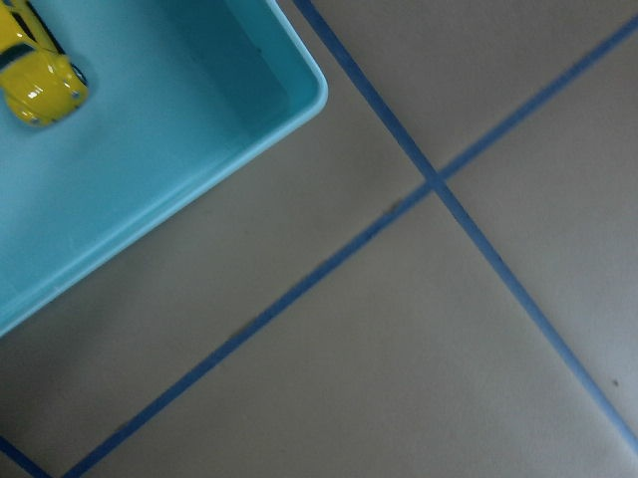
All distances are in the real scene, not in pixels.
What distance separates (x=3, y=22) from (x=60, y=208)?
12.0 cm

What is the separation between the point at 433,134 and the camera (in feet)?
1.163

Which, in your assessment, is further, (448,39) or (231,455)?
(231,455)

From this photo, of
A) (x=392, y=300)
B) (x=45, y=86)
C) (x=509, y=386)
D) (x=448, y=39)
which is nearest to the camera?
(x=45, y=86)

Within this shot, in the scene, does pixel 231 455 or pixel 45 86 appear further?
pixel 231 455

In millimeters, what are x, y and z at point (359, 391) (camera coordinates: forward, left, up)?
(388, -33, -130)

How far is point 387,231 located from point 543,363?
0.188 m

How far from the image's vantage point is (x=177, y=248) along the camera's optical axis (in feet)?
1.141

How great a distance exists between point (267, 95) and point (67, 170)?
5.90 inches

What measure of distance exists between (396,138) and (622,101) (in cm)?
18.6

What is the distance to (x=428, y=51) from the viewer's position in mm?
342

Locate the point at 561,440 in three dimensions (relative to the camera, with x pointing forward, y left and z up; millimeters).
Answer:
(420, -221, -186)

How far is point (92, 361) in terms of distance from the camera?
0.357m

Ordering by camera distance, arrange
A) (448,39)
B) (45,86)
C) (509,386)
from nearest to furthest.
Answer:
(45,86) < (448,39) < (509,386)

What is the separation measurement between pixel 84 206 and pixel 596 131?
39.6 centimetres

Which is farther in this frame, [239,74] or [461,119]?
[461,119]

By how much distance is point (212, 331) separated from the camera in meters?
0.364

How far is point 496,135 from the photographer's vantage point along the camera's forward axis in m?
0.360

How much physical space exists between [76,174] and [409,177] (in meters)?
0.243

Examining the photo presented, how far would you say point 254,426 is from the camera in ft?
1.257

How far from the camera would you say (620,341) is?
40.6cm

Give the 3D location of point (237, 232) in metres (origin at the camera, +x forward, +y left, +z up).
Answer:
(0.351, 0.063, 0.004)

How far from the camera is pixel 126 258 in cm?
34.5
